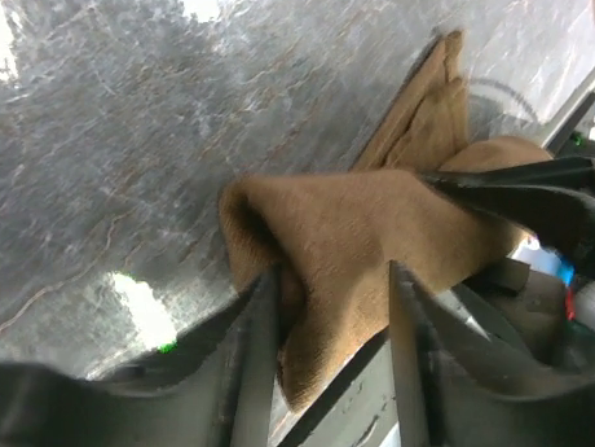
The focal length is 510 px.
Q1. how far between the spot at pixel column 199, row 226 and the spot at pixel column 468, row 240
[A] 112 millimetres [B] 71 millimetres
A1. A

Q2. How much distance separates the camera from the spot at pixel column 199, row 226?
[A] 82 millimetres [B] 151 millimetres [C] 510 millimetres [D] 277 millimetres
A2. B

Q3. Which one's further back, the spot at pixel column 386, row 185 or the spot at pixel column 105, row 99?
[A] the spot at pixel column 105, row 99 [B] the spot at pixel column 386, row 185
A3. B

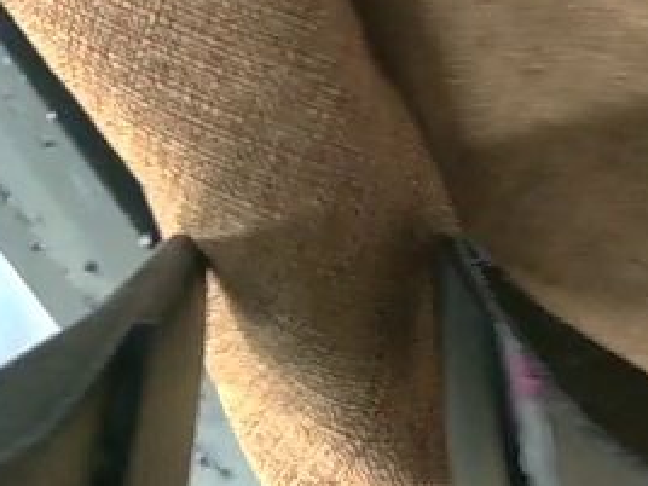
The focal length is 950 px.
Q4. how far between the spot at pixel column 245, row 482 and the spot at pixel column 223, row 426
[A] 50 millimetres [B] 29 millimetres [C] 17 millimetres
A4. B

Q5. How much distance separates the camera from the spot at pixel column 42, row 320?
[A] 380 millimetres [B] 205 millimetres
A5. A

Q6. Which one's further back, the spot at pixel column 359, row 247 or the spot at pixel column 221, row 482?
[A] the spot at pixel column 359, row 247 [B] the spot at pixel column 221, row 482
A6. B

